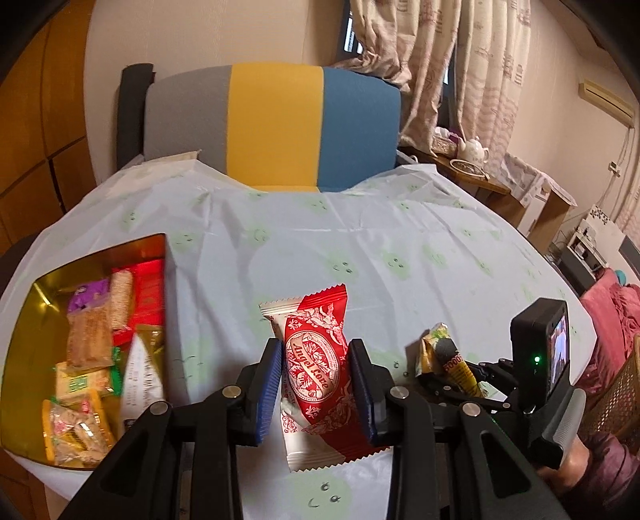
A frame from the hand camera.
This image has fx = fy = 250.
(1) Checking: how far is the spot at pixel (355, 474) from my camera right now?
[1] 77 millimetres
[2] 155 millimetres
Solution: 2
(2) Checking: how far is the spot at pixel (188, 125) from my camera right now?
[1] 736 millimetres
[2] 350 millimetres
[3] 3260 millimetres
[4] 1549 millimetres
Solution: 1
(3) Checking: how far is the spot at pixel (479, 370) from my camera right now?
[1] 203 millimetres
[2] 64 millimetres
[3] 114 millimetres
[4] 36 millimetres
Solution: 1
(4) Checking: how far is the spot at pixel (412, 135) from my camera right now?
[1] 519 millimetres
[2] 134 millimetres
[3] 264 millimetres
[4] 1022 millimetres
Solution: 4
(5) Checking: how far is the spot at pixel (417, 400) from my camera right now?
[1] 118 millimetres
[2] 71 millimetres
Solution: 2
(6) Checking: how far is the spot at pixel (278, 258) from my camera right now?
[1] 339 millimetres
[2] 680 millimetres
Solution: 1
